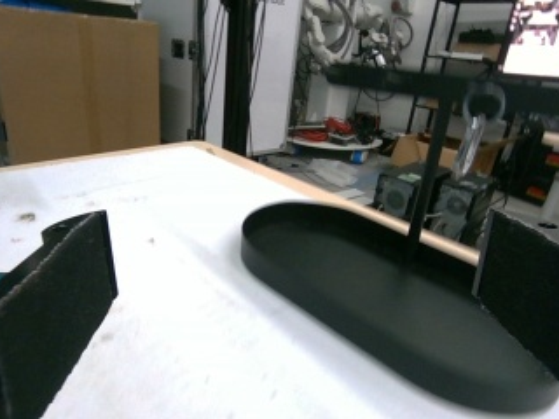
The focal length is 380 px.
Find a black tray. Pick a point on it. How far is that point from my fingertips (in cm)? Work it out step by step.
Where the fingertips would meet: pixel (283, 231), depth ≈ 11.2 cm
Black tray: pixel (400, 308), depth ≈ 33.2 cm
Forward = object depth − fingertip depth = 33.2 − 11.2 = 22.0 cm
Right of the fingertips ≈ 12.1 cm
Down from the fingertips ≈ 8.1 cm
Straight-line distance = √(forward² + right² + down²) = √(22.0² + 12.1² + 8.1²) = 26.4 cm
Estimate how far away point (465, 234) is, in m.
1.684
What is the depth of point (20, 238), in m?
0.395
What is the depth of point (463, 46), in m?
2.776
